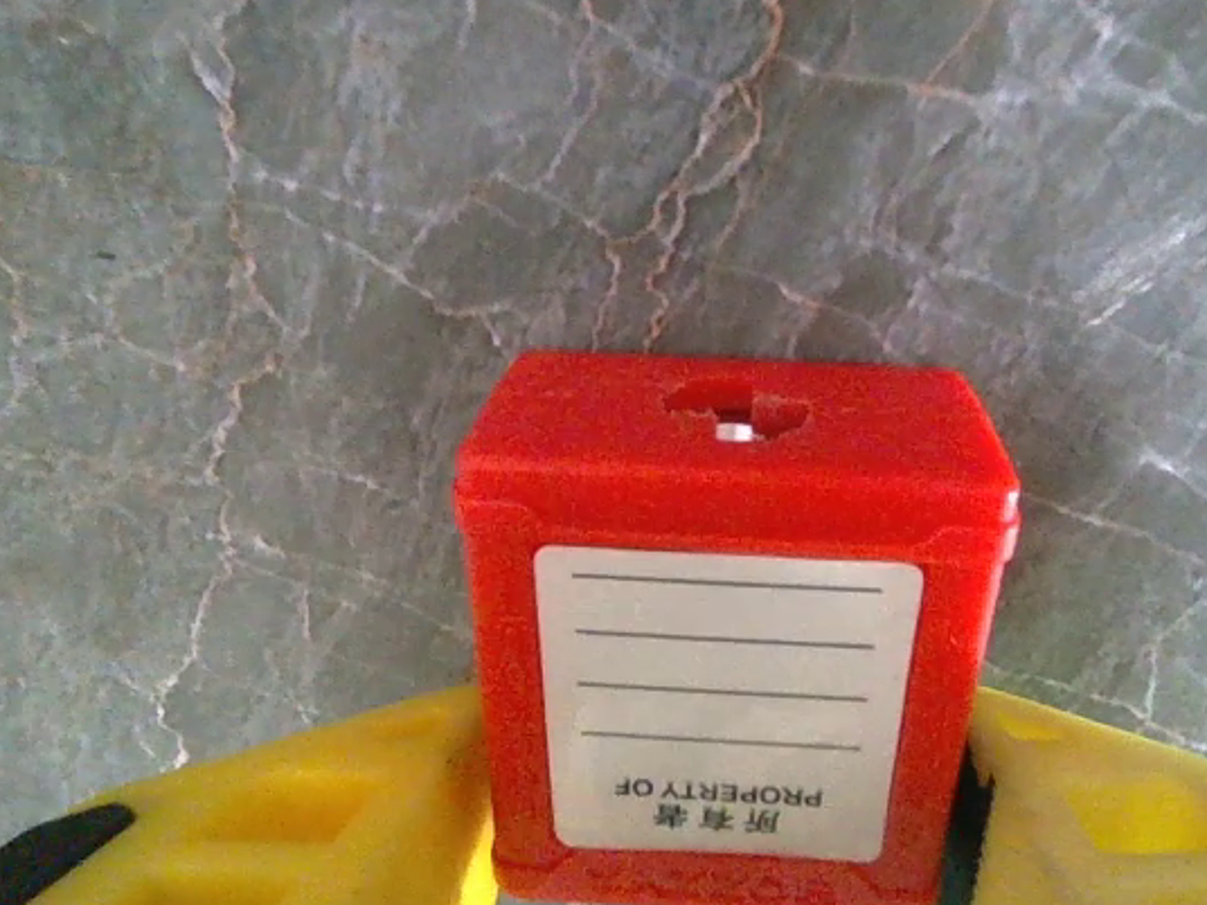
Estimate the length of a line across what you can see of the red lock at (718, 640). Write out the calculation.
Real size ≈ 3.8 cm
Edges: (476, 629), (982, 652)
Size in pixels = √((982 − 476)² + (652 − 629)²) = 507 px
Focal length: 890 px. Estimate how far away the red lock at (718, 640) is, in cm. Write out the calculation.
Depth = focal length × real size ÷ size in pixels = 890 × 3.8 ÷ 507 = 6.7 cm
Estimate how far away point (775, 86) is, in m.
0.067
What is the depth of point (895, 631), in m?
0.064
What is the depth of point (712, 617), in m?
0.065
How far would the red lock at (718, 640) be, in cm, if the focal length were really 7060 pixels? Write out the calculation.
Depth = focal length × real size ÷ size in pixels = 7060 × 3.8 ÷ 507 = 52.9 cm
